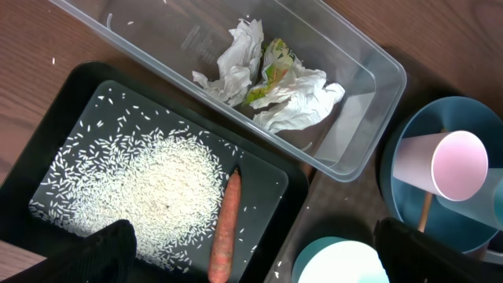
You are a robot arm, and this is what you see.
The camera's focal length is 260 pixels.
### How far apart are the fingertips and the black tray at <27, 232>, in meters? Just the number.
0.283

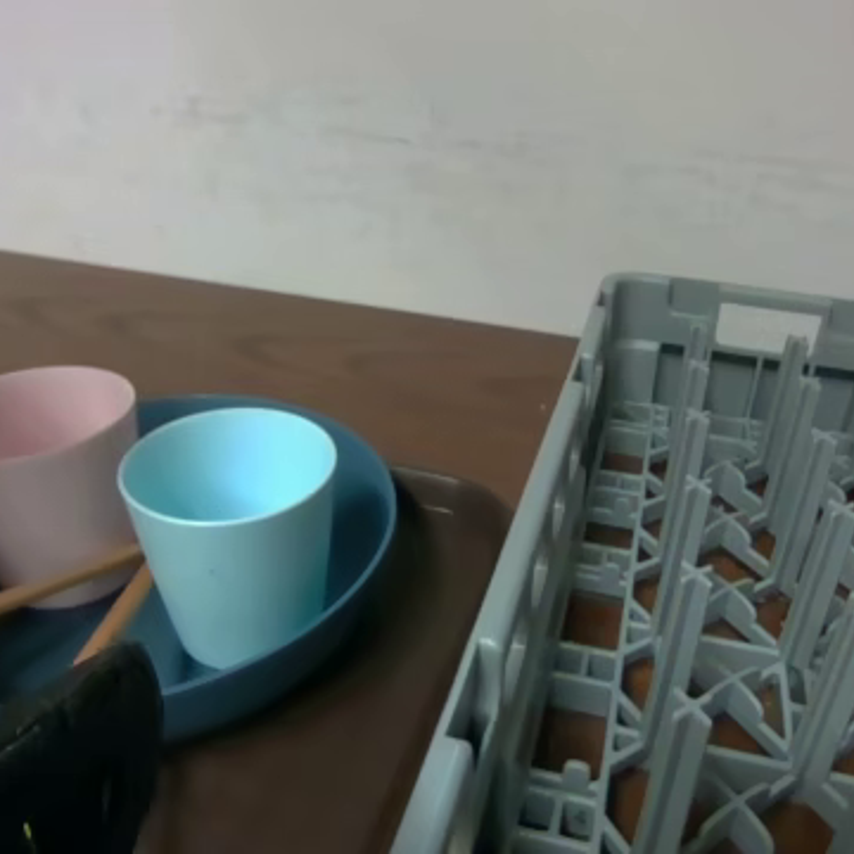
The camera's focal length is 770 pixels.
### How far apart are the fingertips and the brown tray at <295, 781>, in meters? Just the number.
0.211

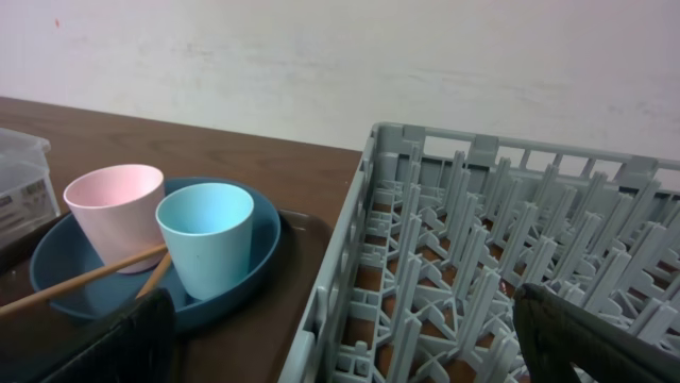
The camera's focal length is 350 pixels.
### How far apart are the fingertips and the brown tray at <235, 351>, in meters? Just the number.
0.211

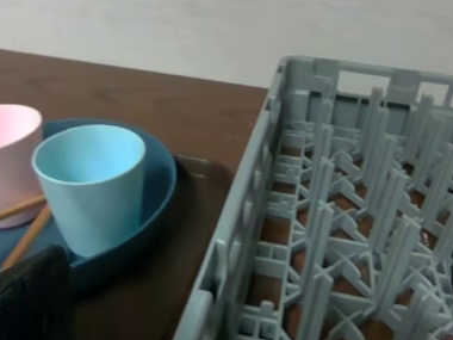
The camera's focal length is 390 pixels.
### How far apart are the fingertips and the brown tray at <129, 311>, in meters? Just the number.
0.211

